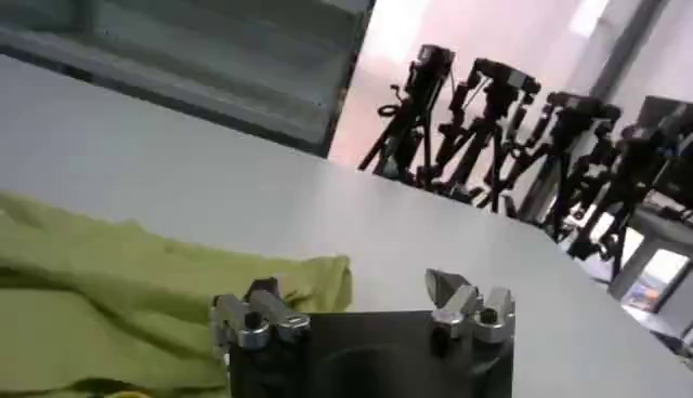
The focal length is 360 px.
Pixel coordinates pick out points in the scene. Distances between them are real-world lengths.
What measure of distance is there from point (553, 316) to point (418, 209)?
0.752 feet

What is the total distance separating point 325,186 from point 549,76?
4.956 ft

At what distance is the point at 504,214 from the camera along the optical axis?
1.416 meters

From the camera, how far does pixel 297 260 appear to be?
0.318 meters

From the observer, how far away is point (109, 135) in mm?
425

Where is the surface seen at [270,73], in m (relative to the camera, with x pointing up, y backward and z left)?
(0.489, -1.316, 0.297)

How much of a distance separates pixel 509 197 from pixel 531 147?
20.5 centimetres

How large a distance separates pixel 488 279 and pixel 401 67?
1.202 m

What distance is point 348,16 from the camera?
124.2 cm

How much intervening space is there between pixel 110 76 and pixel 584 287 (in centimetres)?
119.3

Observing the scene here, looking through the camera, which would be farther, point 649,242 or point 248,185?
point 649,242

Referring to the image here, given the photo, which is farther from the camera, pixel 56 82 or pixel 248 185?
pixel 56 82

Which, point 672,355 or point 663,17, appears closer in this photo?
point 672,355

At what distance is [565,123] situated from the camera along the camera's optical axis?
1199mm

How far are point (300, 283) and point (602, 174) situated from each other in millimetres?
1458

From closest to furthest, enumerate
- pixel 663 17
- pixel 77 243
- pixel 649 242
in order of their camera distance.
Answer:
pixel 77 243 < pixel 649 242 < pixel 663 17

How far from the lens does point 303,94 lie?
134.6 cm

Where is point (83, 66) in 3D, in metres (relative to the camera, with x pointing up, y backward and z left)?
(0.382, -0.970, 0.731)

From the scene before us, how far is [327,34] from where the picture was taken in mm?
1267

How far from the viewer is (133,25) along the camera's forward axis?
125.2 cm

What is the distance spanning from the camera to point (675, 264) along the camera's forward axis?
6.727 ft

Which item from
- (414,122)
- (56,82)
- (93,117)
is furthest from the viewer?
(414,122)

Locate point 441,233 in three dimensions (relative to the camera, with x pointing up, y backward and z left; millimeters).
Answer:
(-36, -485, -122)
